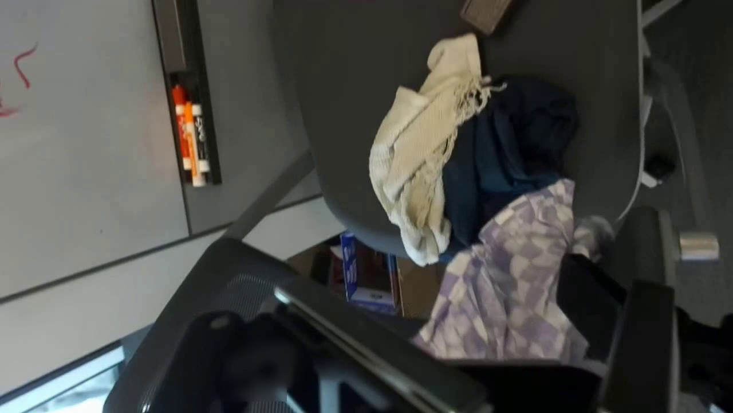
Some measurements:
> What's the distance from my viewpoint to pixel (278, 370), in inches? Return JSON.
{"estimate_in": 4.4}
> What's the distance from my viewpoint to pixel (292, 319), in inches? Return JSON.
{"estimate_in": 4.2}
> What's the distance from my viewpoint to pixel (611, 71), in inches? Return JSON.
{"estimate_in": 17.9}
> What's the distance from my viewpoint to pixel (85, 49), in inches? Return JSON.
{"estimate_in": 20.6}
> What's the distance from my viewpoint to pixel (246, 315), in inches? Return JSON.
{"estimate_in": 18.6}
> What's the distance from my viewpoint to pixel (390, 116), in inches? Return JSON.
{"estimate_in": 22.2}
